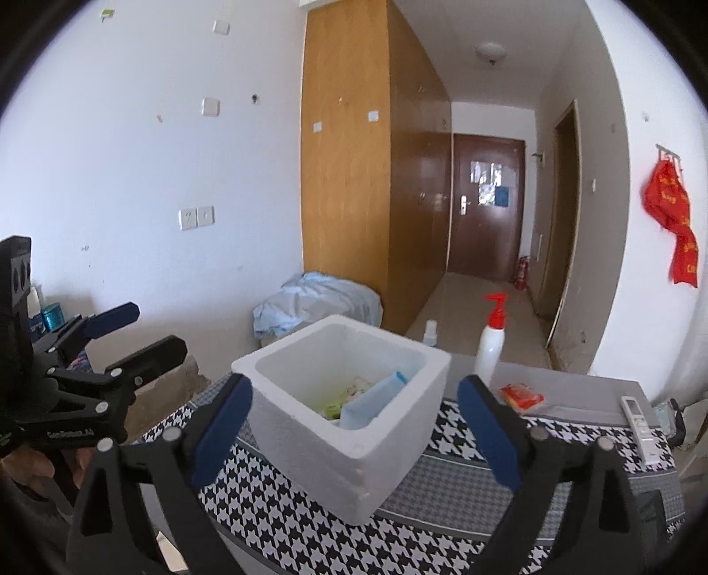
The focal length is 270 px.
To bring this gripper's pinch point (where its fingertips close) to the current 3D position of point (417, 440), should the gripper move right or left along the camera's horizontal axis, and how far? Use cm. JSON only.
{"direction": "right", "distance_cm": 7.2}

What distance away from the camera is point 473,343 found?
2.000 metres

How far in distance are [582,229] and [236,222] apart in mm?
2169

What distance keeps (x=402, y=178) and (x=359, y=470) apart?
160.5 centimetres

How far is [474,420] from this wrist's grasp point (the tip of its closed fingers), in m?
0.061

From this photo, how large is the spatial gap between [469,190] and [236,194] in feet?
10.407

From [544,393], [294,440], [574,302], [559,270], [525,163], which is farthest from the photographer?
[525,163]

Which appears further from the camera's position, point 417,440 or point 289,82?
point 289,82

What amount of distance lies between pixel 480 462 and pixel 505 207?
369.2cm

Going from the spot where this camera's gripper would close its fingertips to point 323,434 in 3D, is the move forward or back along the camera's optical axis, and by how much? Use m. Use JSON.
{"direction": "forward", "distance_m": 0.059}

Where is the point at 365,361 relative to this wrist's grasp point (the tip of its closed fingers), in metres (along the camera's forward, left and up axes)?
(0.226, -0.014, -0.044)

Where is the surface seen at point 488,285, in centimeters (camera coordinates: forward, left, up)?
(336.3, -182.4, 21.8)

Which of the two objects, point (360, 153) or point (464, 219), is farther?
point (464, 219)

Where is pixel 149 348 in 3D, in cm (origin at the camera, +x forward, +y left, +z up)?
(11.4, 11.0, -2.6)

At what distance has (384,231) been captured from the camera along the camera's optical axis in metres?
1.445

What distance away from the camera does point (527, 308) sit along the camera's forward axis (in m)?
2.614

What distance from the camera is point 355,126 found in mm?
1286

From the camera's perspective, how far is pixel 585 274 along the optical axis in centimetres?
126.6

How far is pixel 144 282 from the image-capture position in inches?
32.96

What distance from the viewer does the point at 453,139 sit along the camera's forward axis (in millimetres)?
3087

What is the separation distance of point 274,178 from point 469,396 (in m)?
1.533

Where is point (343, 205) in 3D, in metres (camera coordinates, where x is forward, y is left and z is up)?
(1.496, 0.061, 0.554)

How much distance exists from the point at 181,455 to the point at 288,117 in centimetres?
172.3

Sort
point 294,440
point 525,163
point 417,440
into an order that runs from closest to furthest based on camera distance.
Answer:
point 294,440 → point 417,440 → point 525,163

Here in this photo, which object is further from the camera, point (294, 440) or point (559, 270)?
point (559, 270)

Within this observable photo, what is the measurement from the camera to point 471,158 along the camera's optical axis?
3.085 meters

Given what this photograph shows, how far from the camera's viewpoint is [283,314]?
1317 millimetres
